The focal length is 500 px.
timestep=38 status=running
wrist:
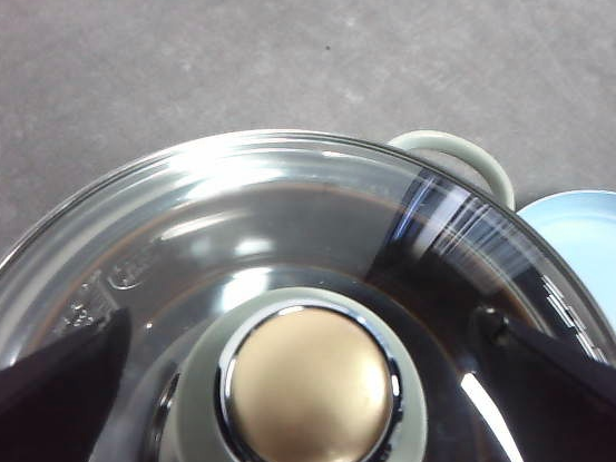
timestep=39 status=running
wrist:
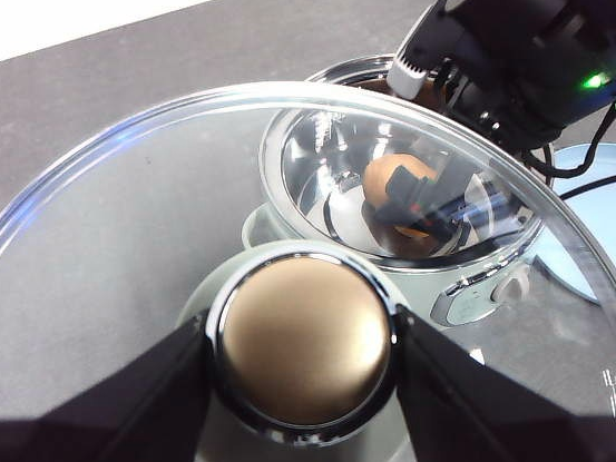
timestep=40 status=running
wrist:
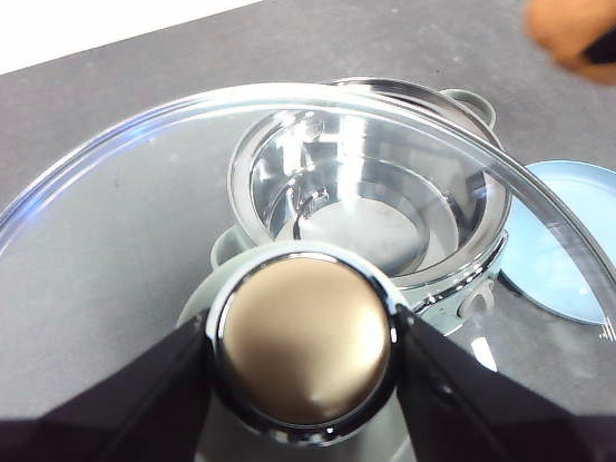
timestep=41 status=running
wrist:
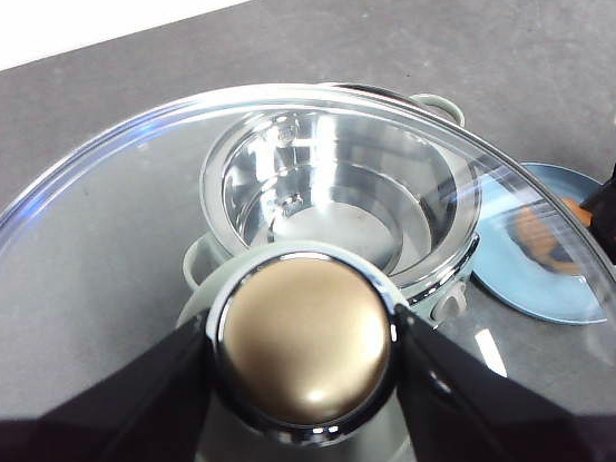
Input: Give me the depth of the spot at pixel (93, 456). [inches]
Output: 2.7 inches
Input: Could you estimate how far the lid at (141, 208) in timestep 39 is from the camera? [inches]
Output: 22.4 inches
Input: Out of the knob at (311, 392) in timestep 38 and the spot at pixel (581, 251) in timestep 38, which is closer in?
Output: the knob at (311, 392) in timestep 38
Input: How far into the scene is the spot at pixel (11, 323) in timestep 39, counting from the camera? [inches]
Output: 19.8 inches
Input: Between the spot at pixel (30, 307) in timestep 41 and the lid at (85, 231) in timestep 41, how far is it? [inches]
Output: 3.9 inches
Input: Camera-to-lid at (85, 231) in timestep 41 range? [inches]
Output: 22.3 inches
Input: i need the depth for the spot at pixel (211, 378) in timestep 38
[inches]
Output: 5.1 inches
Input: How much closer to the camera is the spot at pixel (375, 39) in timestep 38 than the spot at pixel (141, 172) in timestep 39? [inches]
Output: 5.7 inches
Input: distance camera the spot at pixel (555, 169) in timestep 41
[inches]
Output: 22.8 inches
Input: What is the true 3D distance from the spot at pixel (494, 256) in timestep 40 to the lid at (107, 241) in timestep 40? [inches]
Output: 15.8 inches
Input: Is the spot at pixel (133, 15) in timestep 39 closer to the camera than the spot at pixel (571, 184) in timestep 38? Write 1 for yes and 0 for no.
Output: 0
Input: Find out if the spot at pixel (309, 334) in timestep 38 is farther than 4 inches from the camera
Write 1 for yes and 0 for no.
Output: 1
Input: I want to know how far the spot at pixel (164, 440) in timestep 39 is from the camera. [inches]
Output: 3.6 inches
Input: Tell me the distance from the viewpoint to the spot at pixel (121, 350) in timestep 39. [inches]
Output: 18.9 inches
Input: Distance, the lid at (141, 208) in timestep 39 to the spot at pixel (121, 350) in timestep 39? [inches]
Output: 6.5 inches
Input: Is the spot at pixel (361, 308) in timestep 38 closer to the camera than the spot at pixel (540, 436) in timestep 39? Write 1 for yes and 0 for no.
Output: 0
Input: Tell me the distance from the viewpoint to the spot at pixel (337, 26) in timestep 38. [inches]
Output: 18.1 inches
